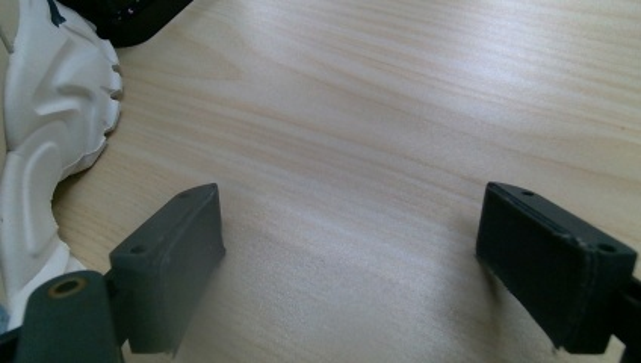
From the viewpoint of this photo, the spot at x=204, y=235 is 0.08 metres away.
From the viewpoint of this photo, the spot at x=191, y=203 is 0.08 metres away.
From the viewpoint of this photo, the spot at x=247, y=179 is 0.12 metres away.
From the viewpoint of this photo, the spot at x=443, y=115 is 0.13 metres away.
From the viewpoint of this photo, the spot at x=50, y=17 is 0.11 metres away.
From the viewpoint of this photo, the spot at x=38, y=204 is 0.09 metres away.
